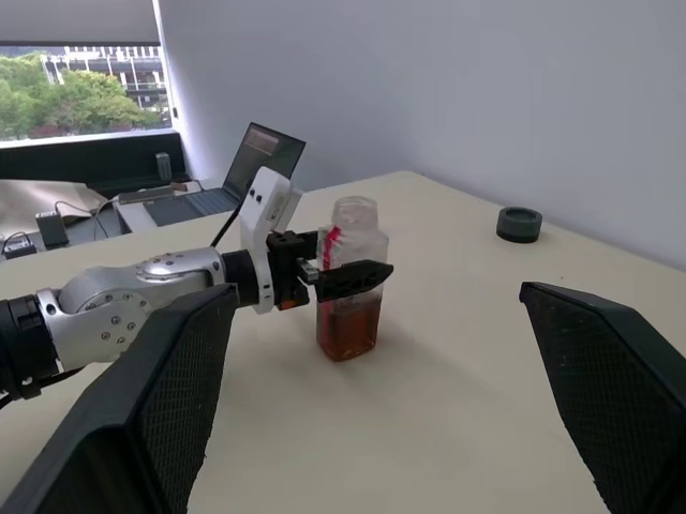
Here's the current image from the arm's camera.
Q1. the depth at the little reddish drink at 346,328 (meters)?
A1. 0.386

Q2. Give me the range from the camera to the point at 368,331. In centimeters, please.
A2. 39.9

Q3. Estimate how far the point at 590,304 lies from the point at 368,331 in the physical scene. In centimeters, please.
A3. 32.7

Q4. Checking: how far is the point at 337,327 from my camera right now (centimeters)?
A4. 38.2

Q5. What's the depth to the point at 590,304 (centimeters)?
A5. 7.8

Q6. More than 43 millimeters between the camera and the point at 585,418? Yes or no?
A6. Yes.

